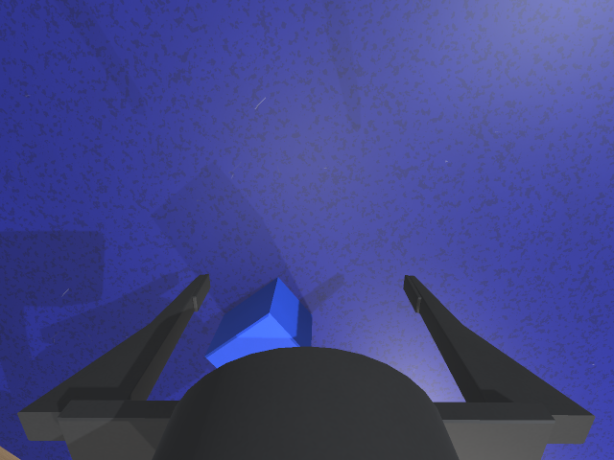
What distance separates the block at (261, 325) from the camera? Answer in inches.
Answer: 6.8 inches
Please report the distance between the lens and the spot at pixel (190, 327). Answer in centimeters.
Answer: 22.4 centimeters
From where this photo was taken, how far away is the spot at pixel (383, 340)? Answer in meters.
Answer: 0.223 meters
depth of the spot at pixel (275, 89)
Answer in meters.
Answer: 0.173 meters
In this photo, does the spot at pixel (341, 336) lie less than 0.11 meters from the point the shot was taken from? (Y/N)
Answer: N
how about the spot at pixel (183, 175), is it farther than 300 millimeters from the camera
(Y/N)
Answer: N
